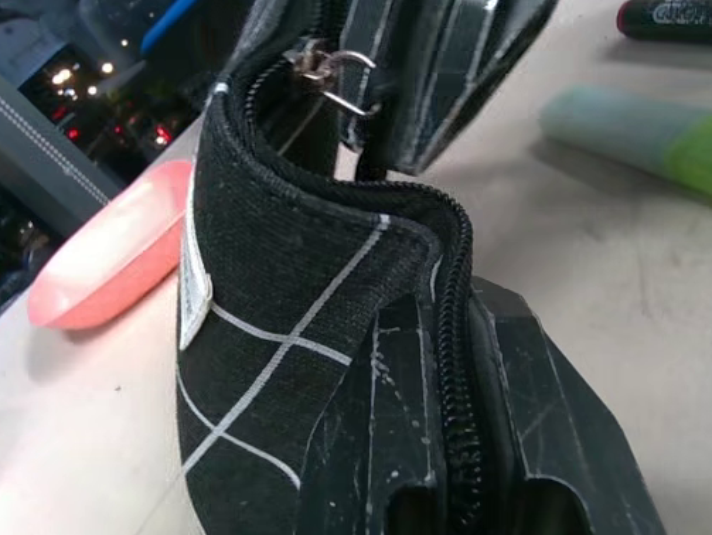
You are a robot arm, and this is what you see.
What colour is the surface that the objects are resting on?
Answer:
Off-white
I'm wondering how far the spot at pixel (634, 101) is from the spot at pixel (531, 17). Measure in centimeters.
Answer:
Approximately 15 centimeters.
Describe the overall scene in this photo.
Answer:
Dark gripper fingers are at a black fabric pouch with white crossing lines and an open zipper, on a pale surface. A pink object lies to the left, and a pale green pen-like item and a dark marker lie to the right. Behind the surface at the upper left is a dark area with small bright and red lights.
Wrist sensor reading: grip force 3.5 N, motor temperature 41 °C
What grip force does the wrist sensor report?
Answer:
3.5 N
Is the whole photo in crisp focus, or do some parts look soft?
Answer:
Some parts look soft
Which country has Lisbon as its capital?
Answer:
Portugal
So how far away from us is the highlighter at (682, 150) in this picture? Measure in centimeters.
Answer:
Looks like 18 centimeters.
